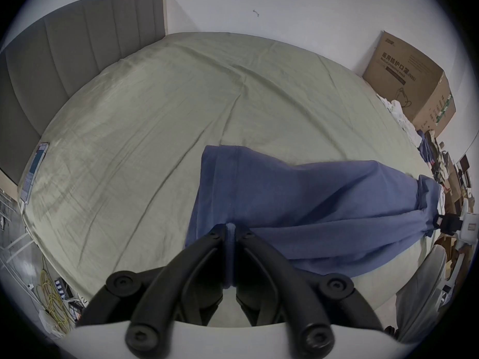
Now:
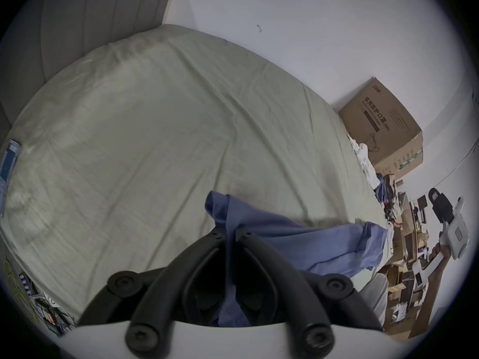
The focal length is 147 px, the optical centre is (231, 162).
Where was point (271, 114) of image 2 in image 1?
[284, 74]
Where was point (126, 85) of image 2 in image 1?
[139, 78]
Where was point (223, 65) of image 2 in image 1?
[228, 48]
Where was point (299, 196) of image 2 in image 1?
[333, 140]
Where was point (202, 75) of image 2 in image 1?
[208, 57]
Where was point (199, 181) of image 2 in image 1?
[208, 127]
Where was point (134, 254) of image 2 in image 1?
[133, 203]
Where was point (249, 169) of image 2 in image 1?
[265, 114]
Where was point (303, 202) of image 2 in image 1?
[340, 146]
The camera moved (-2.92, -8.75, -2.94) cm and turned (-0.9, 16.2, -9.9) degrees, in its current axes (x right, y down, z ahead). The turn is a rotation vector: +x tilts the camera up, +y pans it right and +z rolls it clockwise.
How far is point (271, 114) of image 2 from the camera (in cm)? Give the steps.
Same point in image 1: (284, 74)
Lens distortion: too large to triangulate
Depth ≈ 39.3 cm
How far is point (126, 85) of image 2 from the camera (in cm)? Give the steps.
Same point in image 1: (139, 78)
Lens distortion: too large to triangulate
Depth ≈ 23.4 cm
